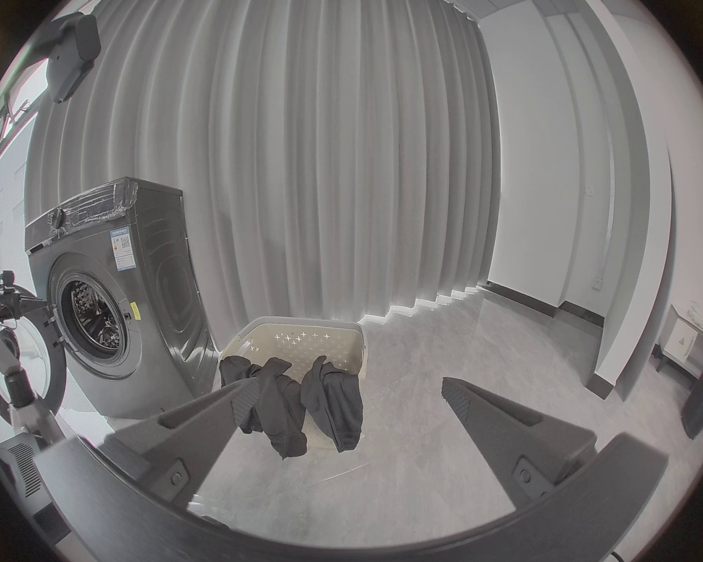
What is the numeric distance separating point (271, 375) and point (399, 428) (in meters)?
0.497

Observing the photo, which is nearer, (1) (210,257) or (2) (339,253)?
(1) (210,257)

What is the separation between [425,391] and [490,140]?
1942mm

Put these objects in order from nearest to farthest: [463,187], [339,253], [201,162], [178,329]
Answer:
[178,329] < [201,162] < [339,253] < [463,187]

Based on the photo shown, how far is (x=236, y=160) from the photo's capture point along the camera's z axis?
696mm

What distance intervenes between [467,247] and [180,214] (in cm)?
185.9

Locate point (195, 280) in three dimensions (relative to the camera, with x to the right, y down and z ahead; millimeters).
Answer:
(-708, -1, 750)

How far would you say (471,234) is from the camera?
4.732 feet

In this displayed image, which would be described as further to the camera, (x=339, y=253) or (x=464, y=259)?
(x=464, y=259)

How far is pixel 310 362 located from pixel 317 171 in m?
0.824

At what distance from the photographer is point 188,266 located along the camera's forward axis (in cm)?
69.1

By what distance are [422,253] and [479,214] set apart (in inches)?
28.07

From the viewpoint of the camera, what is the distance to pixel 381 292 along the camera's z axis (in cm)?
123.9

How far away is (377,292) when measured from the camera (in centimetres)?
124.0

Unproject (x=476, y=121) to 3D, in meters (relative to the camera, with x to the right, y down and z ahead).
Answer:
(0.981, -1.245, 1.118)

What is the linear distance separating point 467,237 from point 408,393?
1.286 m

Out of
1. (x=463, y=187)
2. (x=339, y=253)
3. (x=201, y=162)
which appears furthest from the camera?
(x=463, y=187)

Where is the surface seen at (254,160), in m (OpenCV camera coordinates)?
(-0.447, -0.557, 0.773)

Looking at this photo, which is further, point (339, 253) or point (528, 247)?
point (528, 247)

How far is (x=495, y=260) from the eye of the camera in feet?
5.476

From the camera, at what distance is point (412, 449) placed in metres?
0.502

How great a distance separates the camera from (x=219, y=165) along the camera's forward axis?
69.3cm

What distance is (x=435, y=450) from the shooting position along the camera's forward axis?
1.592 feet
